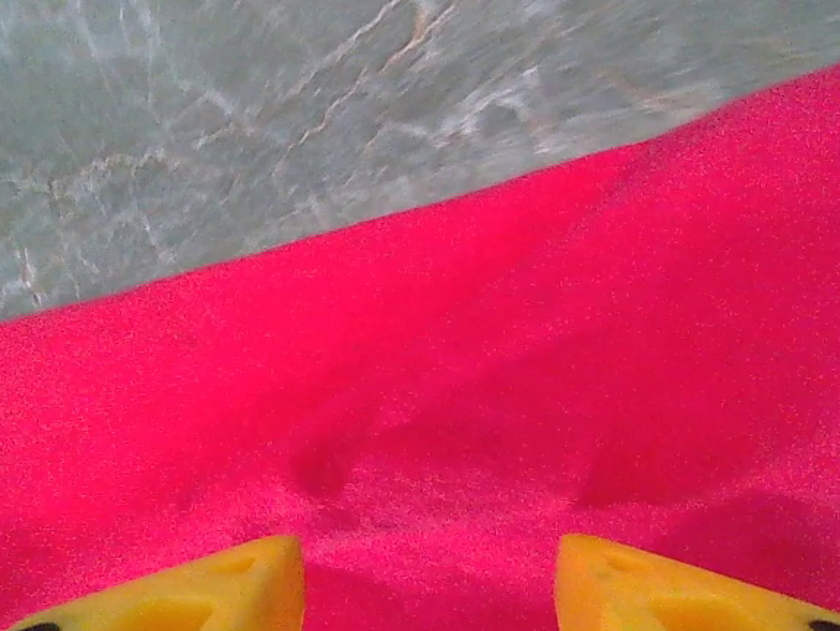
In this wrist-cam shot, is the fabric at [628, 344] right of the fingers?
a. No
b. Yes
b. Yes
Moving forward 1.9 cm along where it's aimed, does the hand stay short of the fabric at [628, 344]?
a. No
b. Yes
b. Yes
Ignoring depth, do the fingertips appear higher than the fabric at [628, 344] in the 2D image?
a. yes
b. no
b. no
